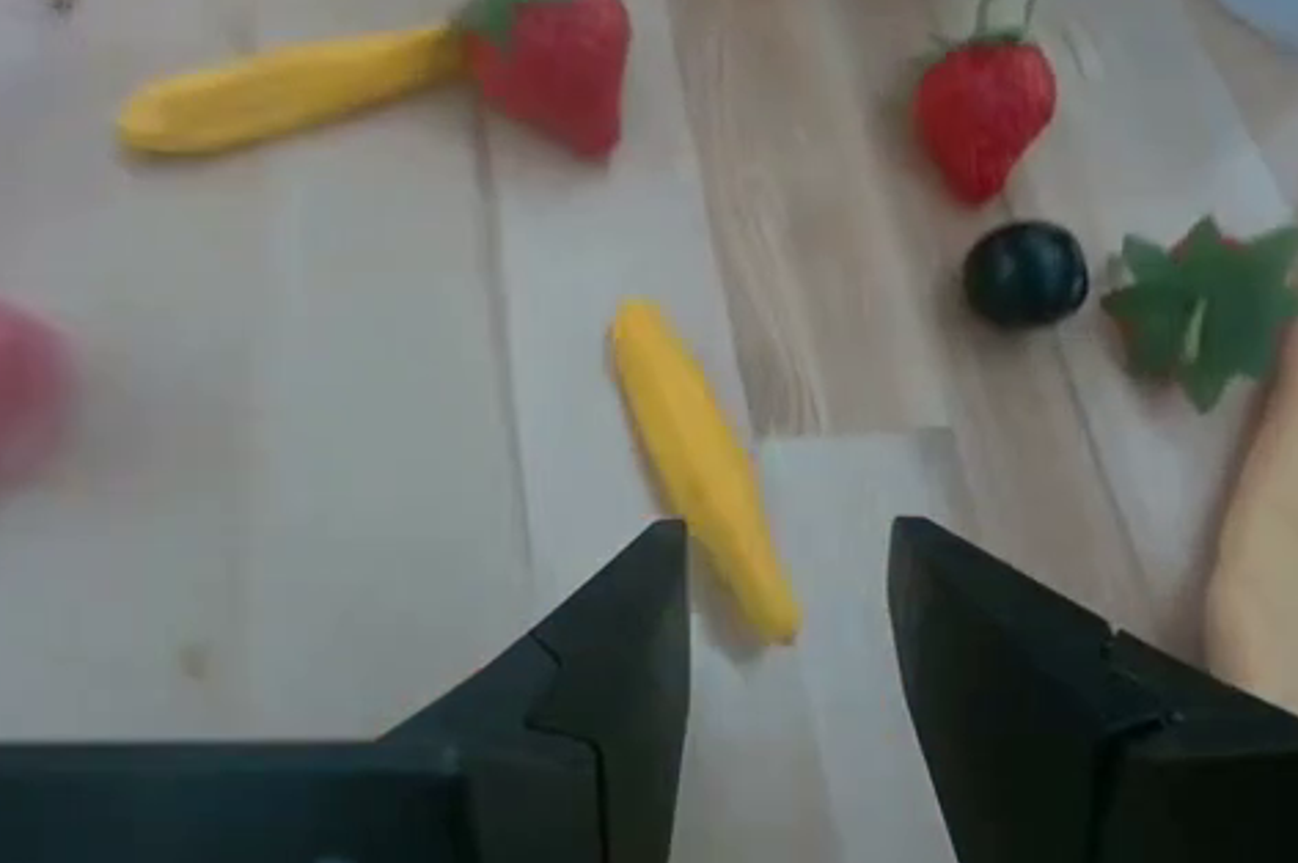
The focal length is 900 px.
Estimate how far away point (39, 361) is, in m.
0.124
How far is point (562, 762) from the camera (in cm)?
5.1
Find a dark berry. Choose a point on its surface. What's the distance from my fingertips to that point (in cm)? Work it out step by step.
Where the fingertips would meet: pixel (795, 548), depth ~ 10.9 cm
Dark berry: pixel (1029, 270), depth ~ 18.4 cm
Forward = object depth - fingertip depth = 18.4 - 10.9 = 7.5 cm
Right of the fingertips ~ 5.6 cm
Down from the fingertips ~ -4.4 cm
Total distance = sqrt(forward**2 + right**2 + down**2) = sqrt(7.5**2 + 5.6**2 + (-4.4)**2) = 10.3 cm
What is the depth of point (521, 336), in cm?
16.5
